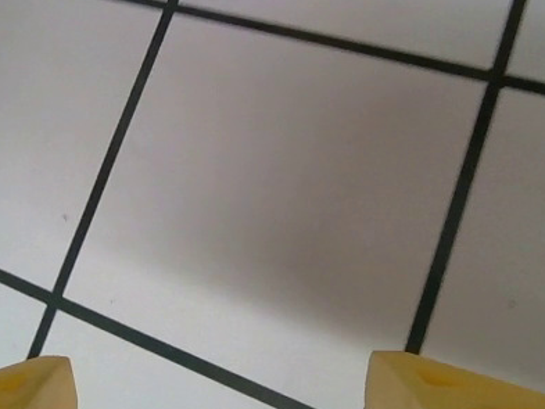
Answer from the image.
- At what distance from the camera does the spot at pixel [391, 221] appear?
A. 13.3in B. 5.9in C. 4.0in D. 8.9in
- B
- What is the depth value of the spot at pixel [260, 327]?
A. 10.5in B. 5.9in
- B
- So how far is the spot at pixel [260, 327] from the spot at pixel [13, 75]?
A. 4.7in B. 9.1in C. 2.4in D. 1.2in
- A
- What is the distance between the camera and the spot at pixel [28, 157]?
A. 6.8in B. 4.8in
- A
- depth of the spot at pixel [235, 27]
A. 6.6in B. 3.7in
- A
